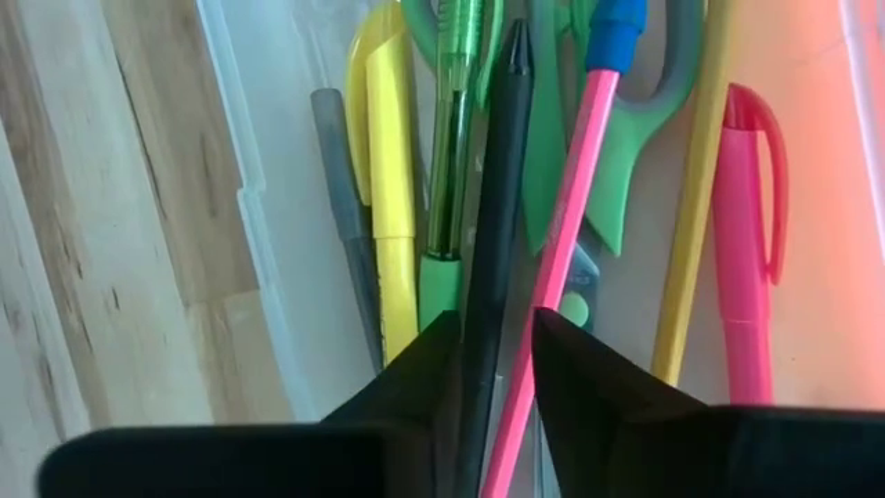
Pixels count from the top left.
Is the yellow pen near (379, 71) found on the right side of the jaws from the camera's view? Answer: No
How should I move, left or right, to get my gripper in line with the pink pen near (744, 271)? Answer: right
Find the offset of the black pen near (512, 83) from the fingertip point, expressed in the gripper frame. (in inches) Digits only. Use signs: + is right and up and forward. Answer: (+0.2, +2.2, +0.8)
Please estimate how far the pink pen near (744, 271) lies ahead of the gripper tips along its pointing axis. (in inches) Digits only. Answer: 0.3
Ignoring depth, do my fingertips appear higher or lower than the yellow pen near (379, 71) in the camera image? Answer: Lower
